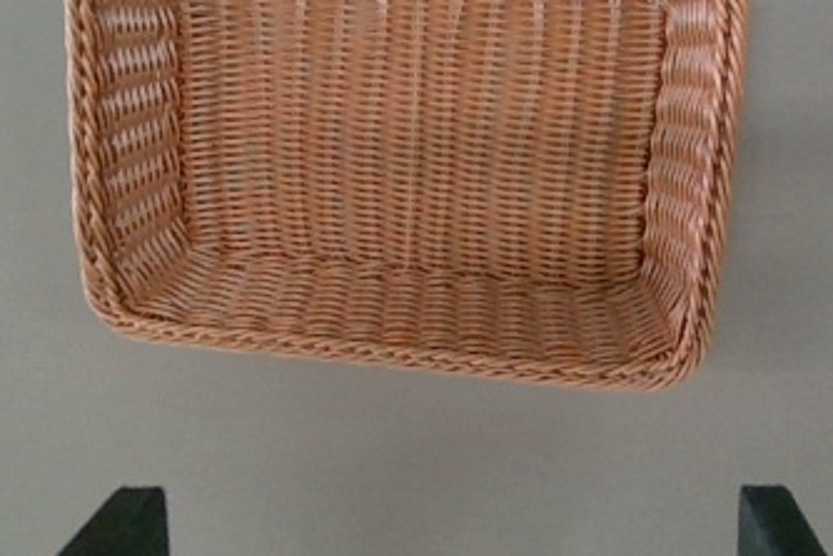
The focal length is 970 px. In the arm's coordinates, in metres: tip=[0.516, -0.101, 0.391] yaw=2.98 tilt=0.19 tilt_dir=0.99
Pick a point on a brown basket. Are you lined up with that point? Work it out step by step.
Brown basket: at (385, 133)
Spot straight below the gripper: (550, 73)
Offset right in the picture: about -0.095 m
Offset up in the picture: about -0.033 m
Picture right, in the arm's axes = (cos(yaw), sin(yaw)) = (cos(2.98), sin(2.98)) = (-0.987, 0.161)
Picture up, in the arm's axes = (-sin(yaw), cos(yaw)) = (-0.161, -0.987)
Move = offset right * picture right + offset up * picture up = -0.095 * (-0.987, 0.161) + (-0.033) * (-0.161, -0.987) = (0.099, 0.017) m
Target = tip + move = (0.516, -0.101) + (0.099, 0.017) = (0.615, -0.084) m
Length of the move = sqrt(0.099^2 + 0.017^2) = 0.100 m
Lined up (within 0.02 m)? 0.100 >= 0.02, so no
